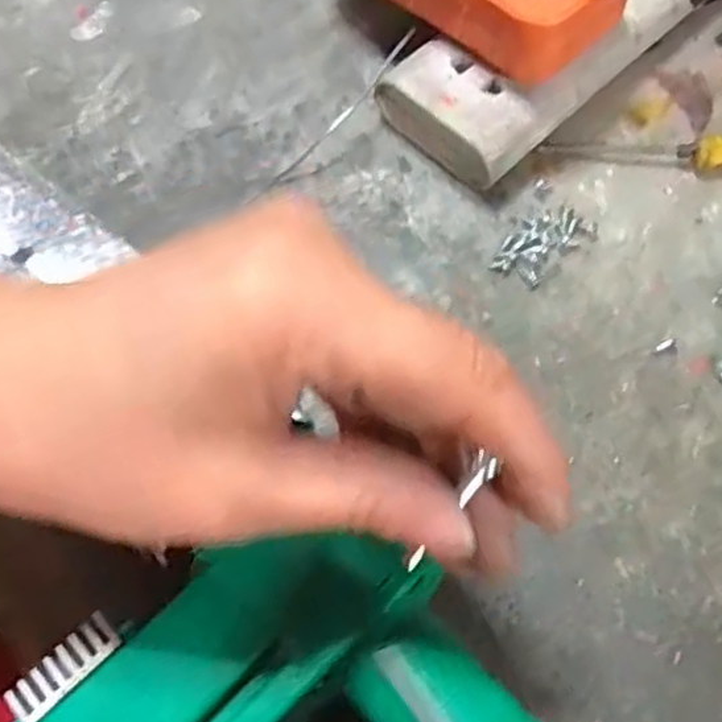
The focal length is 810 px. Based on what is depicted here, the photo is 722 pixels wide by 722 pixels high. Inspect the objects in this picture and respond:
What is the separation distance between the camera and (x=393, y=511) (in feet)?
0.56

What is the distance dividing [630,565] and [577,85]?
189mm

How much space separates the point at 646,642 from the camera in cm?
25.4

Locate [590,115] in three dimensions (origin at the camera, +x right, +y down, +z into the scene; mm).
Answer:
(97, -103, 335)

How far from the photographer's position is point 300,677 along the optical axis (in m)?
0.21

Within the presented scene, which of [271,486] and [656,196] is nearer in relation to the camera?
[271,486]

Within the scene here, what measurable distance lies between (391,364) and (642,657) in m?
0.17

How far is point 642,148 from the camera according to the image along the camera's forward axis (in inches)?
12.96

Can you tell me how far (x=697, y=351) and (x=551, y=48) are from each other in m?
0.12

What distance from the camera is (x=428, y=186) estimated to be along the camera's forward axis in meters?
0.33

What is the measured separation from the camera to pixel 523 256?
31.2 cm

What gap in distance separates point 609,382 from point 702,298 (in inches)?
2.05

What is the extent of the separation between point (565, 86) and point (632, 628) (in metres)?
0.20

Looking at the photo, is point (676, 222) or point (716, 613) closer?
point (716, 613)

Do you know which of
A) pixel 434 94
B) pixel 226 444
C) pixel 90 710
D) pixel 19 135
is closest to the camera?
pixel 226 444

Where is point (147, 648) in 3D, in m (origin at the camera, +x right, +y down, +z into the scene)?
(-0.055, 0.075, 0.215)

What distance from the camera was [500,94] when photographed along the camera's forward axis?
0.31m

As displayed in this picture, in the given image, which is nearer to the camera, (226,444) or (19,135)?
(226,444)

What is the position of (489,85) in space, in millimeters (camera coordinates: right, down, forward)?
(51, -108, 315)

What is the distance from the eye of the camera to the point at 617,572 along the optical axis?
26.3 cm

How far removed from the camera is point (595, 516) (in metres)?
0.27

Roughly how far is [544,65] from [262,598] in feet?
0.70

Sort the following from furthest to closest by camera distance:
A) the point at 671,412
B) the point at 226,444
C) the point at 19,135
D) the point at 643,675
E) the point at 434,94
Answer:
the point at 19,135, the point at 434,94, the point at 671,412, the point at 643,675, the point at 226,444
